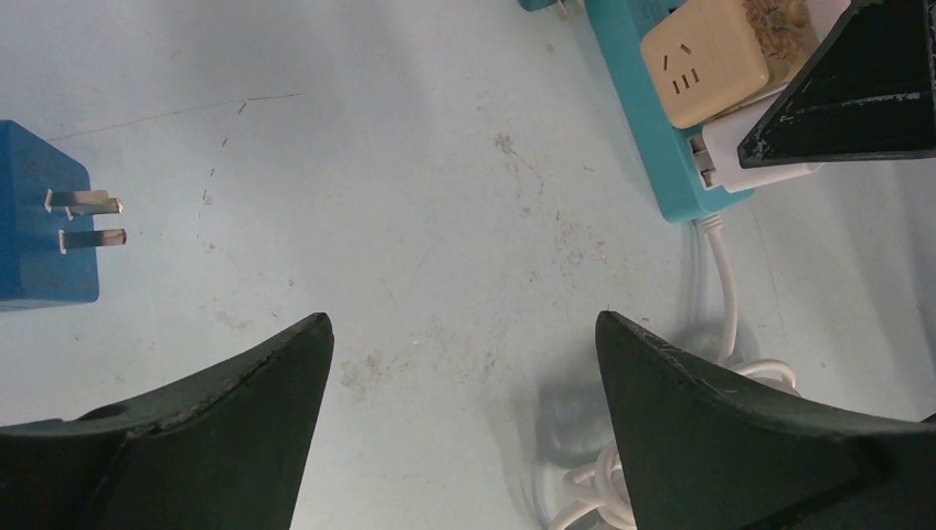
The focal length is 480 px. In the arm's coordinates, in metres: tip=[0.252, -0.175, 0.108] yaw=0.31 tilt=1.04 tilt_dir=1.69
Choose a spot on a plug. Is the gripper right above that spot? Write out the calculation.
Plug: pixel (50, 203)
Where the gripper would land: (405, 324)
Error right in the picture ≈ -0.137 m
Error up in the picture ≈ 0.043 m
Picture right, in the arm's axes = (cos(yaw), sin(yaw)) = (cos(0.31), sin(0.31)) = (0.952, 0.305)
Picture up, in the arm's axes = (-sin(yaw), cos(yaw)) = (-0.305, 0.952)
Move = error right * picture right + error up * picture up = -0.137 * (0.952, 0.305) + 0.043 * (-0.305, 0.952) = (-0.144, -0.001) m
New position = tip + move = (0.252, -0.175) + (-0.144, -0.001) = (0.108, -0.176) m
Distance to move = sqrt((-0.144)^2 + (-0.001)^2) = 0.144 m
Lined up (within 0.02 m)? 0.144 >= 0.02, so no
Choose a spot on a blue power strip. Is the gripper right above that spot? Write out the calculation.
Blue power strip: pixel (671, 173)
Where the gripper would land: (405, 324)
Error right in the picture ≈ 0.157 m
Error up in the picture ≈ 0.090 m
Picture right, in the arm's axes = (cos(yaw), sin(yaw)) = (cos(0.31), sin(0.31)) = (0.952, 0.305)
Picture up, in the arm's axes = (-sin(yaw), cos(yaw)) = (-0.305, 0.952)
Move = error right * picture right + error up * picture up = 0.157 * (0.952, 0.305) + 0.090 * (-0.305, 0.952) = (0.122, 0.134) m
New position = tip + move = (0.252, -0.175) + (0.122, 0.134) = (0.374, -0.041) m
Distance to move = sqrt(0.122^2 + 0.134^2) = 0.181 m
Lined up (within 0.02 m)? 0.181 >= 0.02, so no
